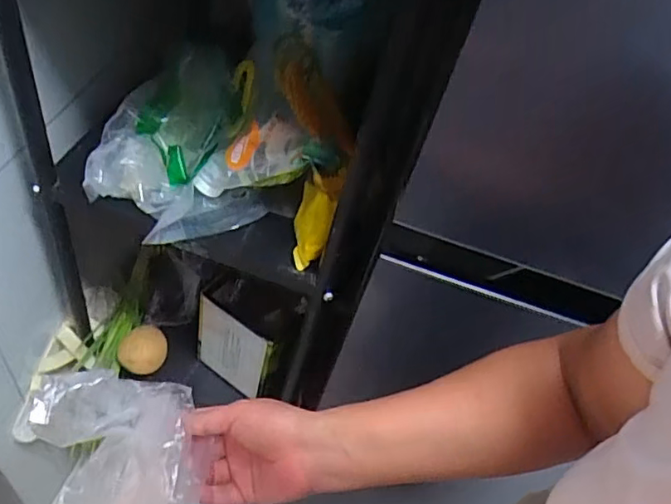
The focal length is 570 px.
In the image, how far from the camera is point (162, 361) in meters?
0.959

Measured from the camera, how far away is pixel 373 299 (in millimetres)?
679

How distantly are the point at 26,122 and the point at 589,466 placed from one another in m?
0.645

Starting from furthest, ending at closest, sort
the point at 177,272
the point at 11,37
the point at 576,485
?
the point at 177,272, the point at 11,37, the point at 576,485

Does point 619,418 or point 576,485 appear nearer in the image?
point 576,485

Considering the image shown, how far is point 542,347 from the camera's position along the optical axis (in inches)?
17.02

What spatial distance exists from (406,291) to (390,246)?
6.03 inches

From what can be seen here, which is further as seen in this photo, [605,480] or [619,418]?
[619,418]

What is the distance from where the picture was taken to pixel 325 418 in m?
0.425

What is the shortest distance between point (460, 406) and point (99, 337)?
0.747 m

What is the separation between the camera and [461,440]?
0.411 metres

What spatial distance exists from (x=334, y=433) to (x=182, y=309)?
682mm

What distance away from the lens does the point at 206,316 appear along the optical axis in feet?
2.883

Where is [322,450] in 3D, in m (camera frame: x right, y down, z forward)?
(-0.010, 0.143, 0.404)

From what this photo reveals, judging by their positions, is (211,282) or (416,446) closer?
(416,446)

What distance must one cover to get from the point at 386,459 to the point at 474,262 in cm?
21.0

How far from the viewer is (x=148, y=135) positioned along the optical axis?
2.235 feet

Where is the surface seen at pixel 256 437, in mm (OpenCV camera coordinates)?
(-59, 138, 416)

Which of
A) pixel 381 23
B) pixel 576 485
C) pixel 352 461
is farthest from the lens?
pixel 381 23

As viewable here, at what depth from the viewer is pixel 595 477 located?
29.2cm

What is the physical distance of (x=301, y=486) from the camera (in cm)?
41.0

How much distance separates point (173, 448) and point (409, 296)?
38.5cm

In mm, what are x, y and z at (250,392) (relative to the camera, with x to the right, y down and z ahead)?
(-143, 236, 945)
